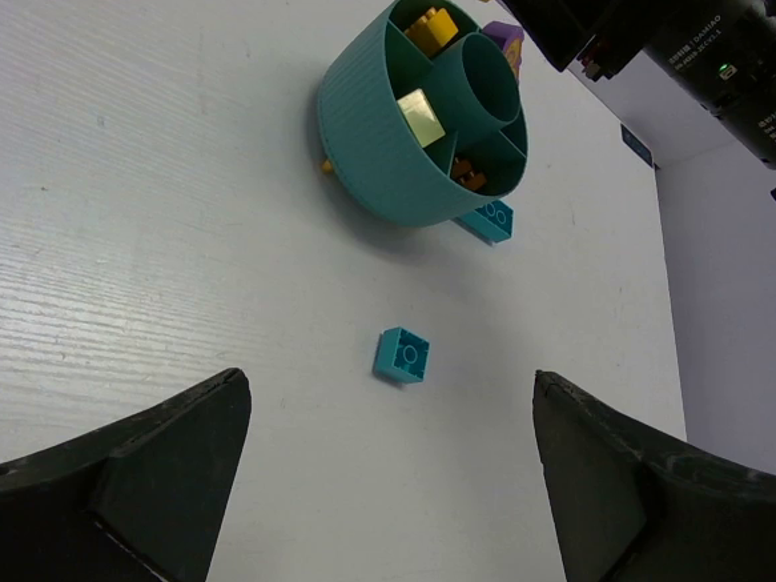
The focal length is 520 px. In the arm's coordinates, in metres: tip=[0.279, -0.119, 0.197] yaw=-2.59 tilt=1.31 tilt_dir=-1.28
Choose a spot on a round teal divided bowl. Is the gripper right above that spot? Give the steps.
Round teal divided bowl: pixel (395, 177)
Where the gripper would land: (157, 432)
Offset right in the image ≈ 0.101 m
Offset up in the image ≈ 0.167 m
Image right, in the arm's axes = (cos(yaw), sin(yaw)) = (cos(-2.59), sin(-2.59)) = (-0.852, -0.524)
Image up, in the arm's axes = (-sin(yaw), cos(yaw)) = (0.524, -0.852)
Move = offset right × image right + offset up × image up = 0.101 × (-0.852, -0.524) + 0.167 × (0.524, -0.852) = (0.001, -0.195) m
Target = tip + move = (0.279, -0.119) + (0.001, -0.195) = (0.280, -0.314) m
Distance to move = √(0.001² + (-0.195)²) = 0.195 m
Lined up (within 0.02 m)? 0.195 ≥ 0.02, so no
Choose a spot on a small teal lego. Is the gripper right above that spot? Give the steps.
Small teal lego: pixel (405, 352)
Where the gripper would land: (157, 432)
Offset right in the image ≈ 0.162 m
Offset up in the image ≈ 0.071 m
Image right, in the arm's axes = (cos(yaw), sin(yaw)) = (cos(-2.59), sin(-2.59)) = (-0.852, -0.524)
Image up, in the arm's axes = (-sin(yaw), cos(yaw)) = (0.524, -0.852)
Move = offset right × image right + offset up × image up = 0.162 × (-0.852, -0.524) + 0.071 × (0.524, -0.852) = (-0.101, -0.145) m
Target = tip + move = (0.279, -0.119) + (-0.101, -0.145) = (0.178, -0.264) m
Distance to move = √((-0.101)² + (-0.145)²) = 0.177 m
Lined up (within 0.02 m)? 0.177 ≥ 0.02, so no
